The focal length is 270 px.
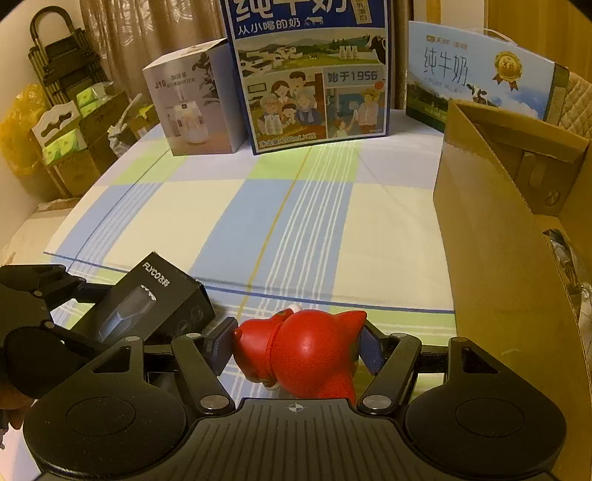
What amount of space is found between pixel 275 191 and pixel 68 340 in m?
0.284

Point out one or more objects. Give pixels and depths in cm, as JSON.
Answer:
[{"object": "open cardboard box", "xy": [492, 236], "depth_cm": 14.1}]

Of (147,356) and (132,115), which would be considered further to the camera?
(132,115)

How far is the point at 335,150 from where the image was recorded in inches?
15.66

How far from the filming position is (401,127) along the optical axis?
440 mm

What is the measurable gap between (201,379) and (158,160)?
50.9 cm

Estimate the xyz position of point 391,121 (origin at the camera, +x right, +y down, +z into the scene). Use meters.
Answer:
(0.181, -0.254, 0.458)

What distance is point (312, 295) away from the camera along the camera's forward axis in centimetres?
24.2

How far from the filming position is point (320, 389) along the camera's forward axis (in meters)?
0.102

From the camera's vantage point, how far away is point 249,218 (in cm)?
31.8

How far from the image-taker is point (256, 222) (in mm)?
312

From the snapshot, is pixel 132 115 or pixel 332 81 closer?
pixel 332 81

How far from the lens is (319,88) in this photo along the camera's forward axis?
34.5 centimetres

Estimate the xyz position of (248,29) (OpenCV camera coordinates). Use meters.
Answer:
(-0.060, -0.292, 0.264)

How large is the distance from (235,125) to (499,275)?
0.421 meters

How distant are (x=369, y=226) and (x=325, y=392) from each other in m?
0.216

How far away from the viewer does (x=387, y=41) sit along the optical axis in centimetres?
29.1

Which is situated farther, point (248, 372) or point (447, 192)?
point (447, 192)
